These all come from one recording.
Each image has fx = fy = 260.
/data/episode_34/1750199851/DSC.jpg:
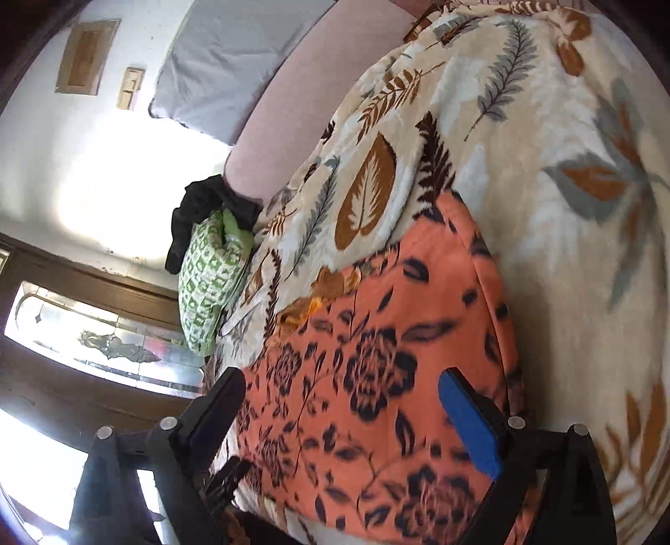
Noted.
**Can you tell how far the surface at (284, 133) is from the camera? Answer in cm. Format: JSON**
{"estimate_cm": 50.1}

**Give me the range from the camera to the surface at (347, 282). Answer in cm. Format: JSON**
{"estimate_cm": 28.5}

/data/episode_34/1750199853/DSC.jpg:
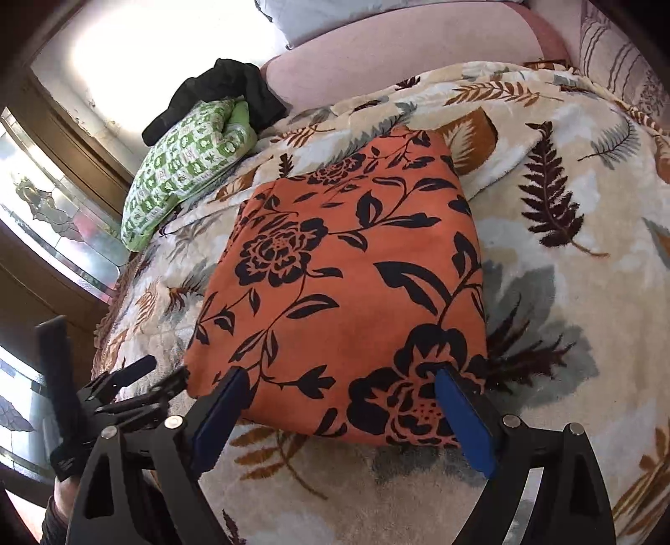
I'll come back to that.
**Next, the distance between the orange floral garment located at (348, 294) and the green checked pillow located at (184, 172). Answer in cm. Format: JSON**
{"estimate_cm": 55.9}

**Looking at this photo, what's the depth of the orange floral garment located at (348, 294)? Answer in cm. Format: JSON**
{"estimate_cm": 15.1}

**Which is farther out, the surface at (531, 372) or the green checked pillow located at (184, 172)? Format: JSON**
{"estimate": "green checked pillow located at (184, 172)"}

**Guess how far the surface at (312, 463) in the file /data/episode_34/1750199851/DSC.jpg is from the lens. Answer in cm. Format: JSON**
{"estimate_cm": 21.3}

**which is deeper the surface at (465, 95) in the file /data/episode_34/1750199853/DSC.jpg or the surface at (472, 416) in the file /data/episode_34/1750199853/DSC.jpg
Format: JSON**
{"estimate": "surface at (465, 95) in the file /data/episode_34/1750199853/DSC.jpg"}

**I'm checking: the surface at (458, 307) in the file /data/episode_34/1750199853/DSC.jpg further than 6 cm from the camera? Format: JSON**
{"estimate": true}

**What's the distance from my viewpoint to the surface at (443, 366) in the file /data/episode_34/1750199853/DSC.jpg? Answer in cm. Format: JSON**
{"estimate_cm": 11.5}

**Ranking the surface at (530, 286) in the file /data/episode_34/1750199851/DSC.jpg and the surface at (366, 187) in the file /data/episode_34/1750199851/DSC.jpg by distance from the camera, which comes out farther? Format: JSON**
{"estimate": "surface at (366, 187) in the file /data/episode_34/1750199851/DSC.jpg"}

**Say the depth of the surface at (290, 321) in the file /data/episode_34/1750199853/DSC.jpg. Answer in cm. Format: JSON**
{"estimate_cm": 16.1}

